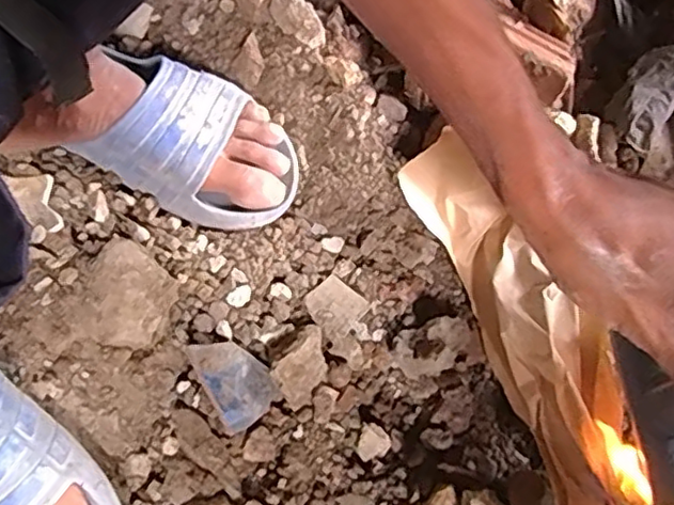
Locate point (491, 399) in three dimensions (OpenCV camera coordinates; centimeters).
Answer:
(10.9, 10.4, 46.6)

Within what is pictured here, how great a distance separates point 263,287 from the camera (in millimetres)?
490

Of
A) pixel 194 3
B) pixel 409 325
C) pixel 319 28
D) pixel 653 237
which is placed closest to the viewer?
pixel 653 237

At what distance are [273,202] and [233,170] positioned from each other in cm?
3.8

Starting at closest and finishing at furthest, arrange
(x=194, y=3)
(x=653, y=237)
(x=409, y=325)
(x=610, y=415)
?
(x=653, y=237), (x=610, y=415), (x=409, y=325), (x=194, y=3)

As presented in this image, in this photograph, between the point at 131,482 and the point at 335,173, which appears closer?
the point at 131,482

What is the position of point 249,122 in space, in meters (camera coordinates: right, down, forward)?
(-0.067, -0.101, 0.521)

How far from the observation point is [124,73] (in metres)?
0.47

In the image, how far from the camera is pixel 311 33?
0.53m

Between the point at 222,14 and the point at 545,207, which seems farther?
the point at 222,14

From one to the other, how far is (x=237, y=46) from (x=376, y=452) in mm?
339

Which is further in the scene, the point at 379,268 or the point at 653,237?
the point at 379,268

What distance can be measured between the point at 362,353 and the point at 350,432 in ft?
0.18

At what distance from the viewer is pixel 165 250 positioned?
1.584ft

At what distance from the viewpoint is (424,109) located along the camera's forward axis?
531 mm

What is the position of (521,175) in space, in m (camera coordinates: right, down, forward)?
(0.079, -0.033, 0.283)

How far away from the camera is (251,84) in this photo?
0.55 metres

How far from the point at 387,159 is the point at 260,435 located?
22.4 cm

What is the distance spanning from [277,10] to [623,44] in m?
0.28

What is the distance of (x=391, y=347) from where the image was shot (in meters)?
0.47

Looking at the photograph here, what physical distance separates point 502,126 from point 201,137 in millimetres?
266

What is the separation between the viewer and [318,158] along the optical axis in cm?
52.5

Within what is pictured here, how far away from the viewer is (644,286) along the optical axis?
281 mm
